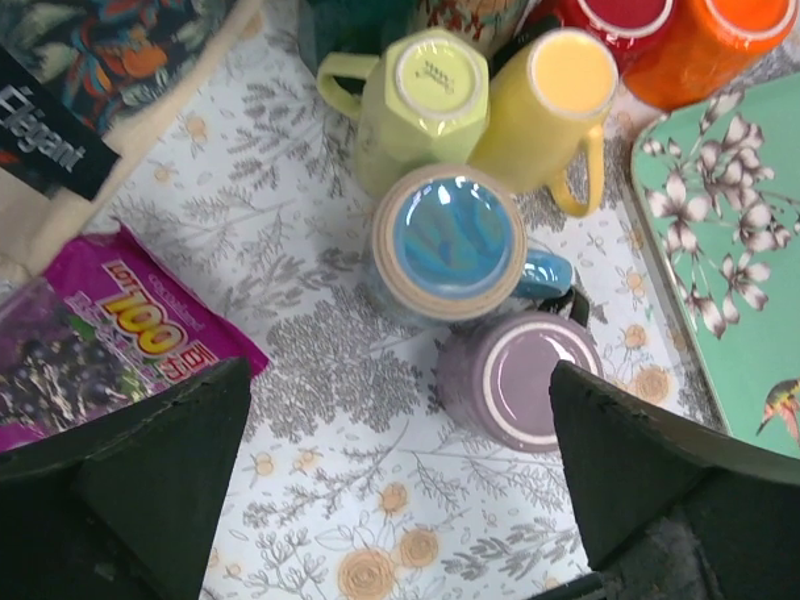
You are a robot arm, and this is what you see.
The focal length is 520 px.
Would the mug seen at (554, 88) be on the right or left hand side of a person facing the camera head-on?
1) left
2) right
Answer: 1) left
If I put my fingers on the right side of the mug, from the camera's view, are they between the mug and the purple sweet packet seen at (104, 332)?
1) yes
2) no
Answer: 2) no
Turn this picture through a full turn: is the tray seen at (726, 182) then on the left or right of it?
1) left
2) right
Answer: 2) right
Someone directly in front of the camera, looking back at it, wants to face the purple sweet packet seen at (104, 332). Should they turn right or left?
1) left
2) right
Answer: 2) right
